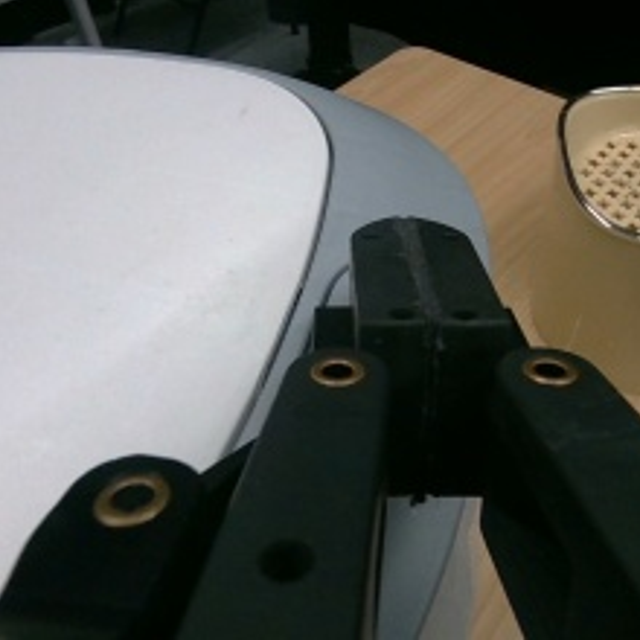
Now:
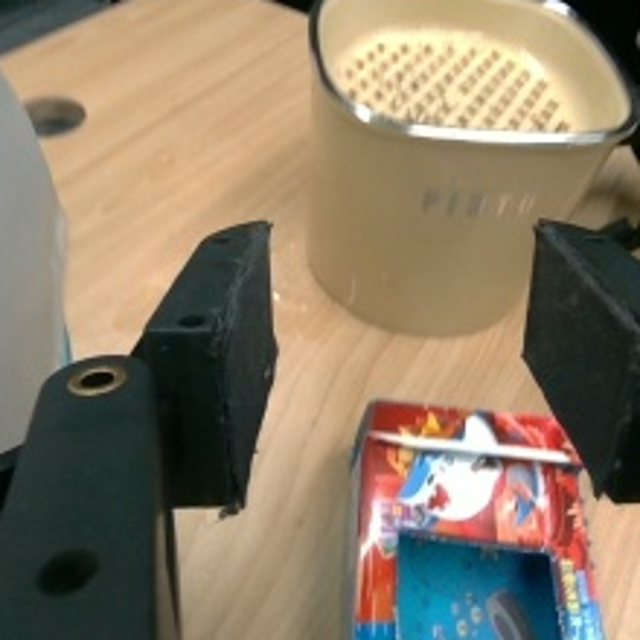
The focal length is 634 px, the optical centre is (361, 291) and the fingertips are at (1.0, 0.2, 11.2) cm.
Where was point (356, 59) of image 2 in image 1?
[590, 158]
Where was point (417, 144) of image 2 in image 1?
out of view
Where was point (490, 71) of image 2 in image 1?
out of view
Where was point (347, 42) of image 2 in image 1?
[586, 141]
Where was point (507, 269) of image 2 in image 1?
out of view
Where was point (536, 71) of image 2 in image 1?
out of view
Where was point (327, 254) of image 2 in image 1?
[549, 317]
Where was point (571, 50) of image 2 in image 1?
out of view
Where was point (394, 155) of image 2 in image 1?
[625, 252]
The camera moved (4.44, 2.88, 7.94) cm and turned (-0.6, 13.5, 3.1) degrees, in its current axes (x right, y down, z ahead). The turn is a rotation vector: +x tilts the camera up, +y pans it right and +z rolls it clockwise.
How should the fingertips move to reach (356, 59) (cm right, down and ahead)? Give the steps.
In image 1: (590, 158)
Lens distortion: small
With the camera's turn undone = (590, 158) rotated by (0.6, -13.5, -3.1) degrees = (425, 151)
Parallax in y = 151 − 59 = 92 px
Pixels from centre = 151 − 291 = -140 px
Depth = (focal length × move down − pixels from centre × move ahead) ÷ parallax = (634 × 2.88 − (-140) × 7.94) ÷ 92 = (1825.92 − (-1111.6)) ÷ 92 = 2937.52 ÷ 92 = 31.9 cm
Right of the camera = (x − centre x) × depth ÷ focal length = (356 − 361) × 31.9 ÷ 634 = -0.3 cm
Down from the camera = (y − centre y) × depth ÷ focal length = (59 − 291) × 31.9 ÷ 634 = -11.7 cm
Offset = (right, down, depth) − fingertips = (-0.3, -11.7, 31.9) − (1.0, 0.2, 11.2) = (-1.3, -11.9, 20.7) cm
Between the fingers? no
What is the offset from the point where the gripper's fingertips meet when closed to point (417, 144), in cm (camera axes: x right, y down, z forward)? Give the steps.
In image 1: out of view, so can't triangulate
Depth ≈ 24.7 cm
Right of the camera = (x − centre x) × depth ÷ focal length = (417 − 361) × 24.7 ÷ 634 = 2.2 cm
Down from the camera = (y − centre y) × depth ÷ focal length = (144 − 291) × 24.7 ÷ 634 = -5.7 cm
Offset = (right, down, depth) − fingertips = (2.2, -5.7, 24.7) − (1.0, 0.2, 11.2) = (1.2, -5.9, 13.5) cm
Between the fingers? no
